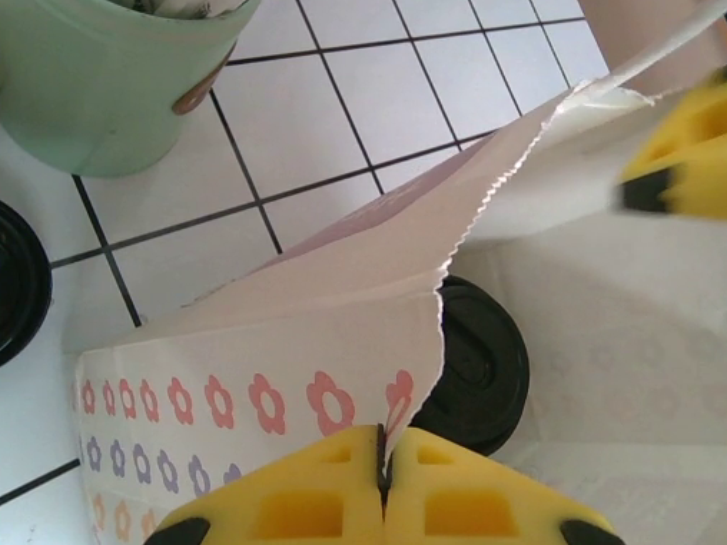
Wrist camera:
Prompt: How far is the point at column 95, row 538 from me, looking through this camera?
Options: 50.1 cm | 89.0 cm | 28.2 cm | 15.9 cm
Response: 28.2 cm

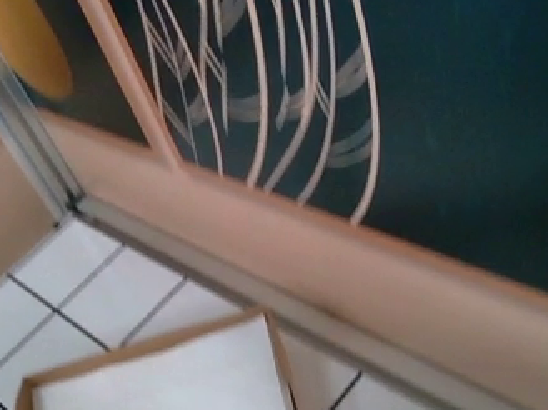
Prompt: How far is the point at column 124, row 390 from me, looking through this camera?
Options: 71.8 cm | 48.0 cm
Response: 48.0 cm

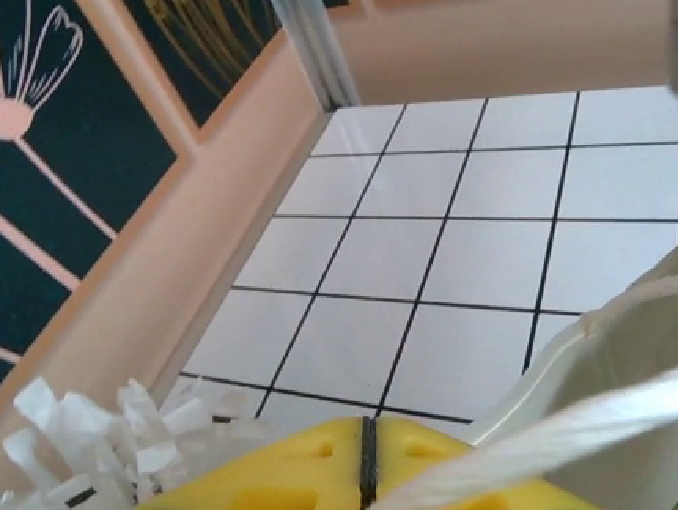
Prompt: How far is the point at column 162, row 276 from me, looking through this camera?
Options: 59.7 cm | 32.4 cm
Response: 59.7 cm

